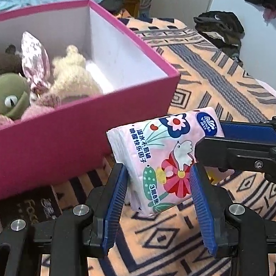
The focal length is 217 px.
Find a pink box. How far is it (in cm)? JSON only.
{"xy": [18, 148], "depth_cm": 13.3}
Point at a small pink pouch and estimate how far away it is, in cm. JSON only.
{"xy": [35, 64], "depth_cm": 25.5}
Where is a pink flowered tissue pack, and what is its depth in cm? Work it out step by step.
Location: (163, 158)
Edge pixels: (160, 118), (183, 200)
Size in pixels = √((183 − 160)² + (200 − 118)²) = 85 px
Actual size ≈ 5.1 cm
Distance from the camera = focal length × actual size ÷ size in pixels = 217 × 5.1 ÷ 85 = 13.0 cm
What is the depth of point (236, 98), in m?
0.396
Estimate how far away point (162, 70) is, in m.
0.221
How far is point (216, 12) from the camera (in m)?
1.449
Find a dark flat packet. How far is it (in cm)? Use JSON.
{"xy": [29, 209], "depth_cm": 15.6}
